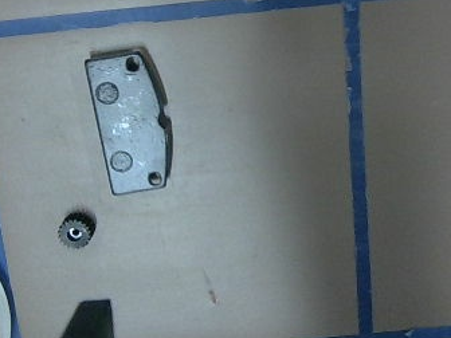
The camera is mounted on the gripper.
> Hey, how wide's the small black toothed bearing gear? Roughly is fine. Reply in plain English.
Looks like 2 cm.
